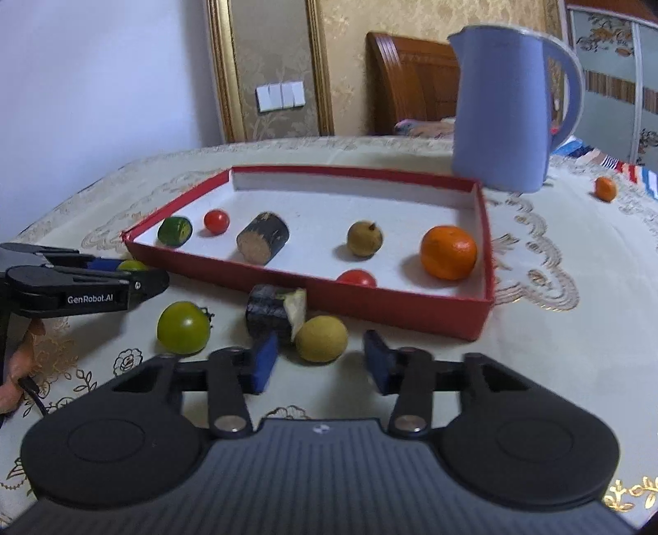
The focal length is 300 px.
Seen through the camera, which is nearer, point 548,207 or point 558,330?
point 558,330

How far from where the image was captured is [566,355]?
0.456 feet

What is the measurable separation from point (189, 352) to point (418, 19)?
5.297 ft

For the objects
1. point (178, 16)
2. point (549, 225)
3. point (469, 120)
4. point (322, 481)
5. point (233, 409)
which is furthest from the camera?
point (178, 16)

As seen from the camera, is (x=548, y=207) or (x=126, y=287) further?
(x=548, y=207)

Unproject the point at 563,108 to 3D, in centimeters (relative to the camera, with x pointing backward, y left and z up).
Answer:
(-186.0, -221.4, 138.5)

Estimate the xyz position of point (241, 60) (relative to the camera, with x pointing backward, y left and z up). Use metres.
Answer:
(-0.853, 0.264, 0.675)

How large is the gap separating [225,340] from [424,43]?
1.490 metres

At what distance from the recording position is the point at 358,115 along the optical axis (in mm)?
1183

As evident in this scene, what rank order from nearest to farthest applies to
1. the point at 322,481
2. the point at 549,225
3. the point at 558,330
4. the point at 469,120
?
the point at 322,481 < the point at 558,330 < the point at 549,225 < the point at 469,120

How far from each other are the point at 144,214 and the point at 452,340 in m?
0.428

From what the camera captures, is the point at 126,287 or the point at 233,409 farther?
the point at 126,287

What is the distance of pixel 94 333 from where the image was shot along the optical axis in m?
0.197

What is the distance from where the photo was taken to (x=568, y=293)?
0.599 ft

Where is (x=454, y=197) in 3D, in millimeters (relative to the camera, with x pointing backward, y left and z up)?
(-302, -144, 68)

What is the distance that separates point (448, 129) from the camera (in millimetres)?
1035

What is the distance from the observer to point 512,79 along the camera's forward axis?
28.4cm

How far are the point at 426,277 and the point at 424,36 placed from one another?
149.7cm

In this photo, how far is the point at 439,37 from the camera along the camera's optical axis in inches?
45.88

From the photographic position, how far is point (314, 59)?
958 millimetres

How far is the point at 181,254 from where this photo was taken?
0.227 metres

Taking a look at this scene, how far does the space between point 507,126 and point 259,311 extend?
375mm

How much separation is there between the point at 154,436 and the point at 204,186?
0.361 m
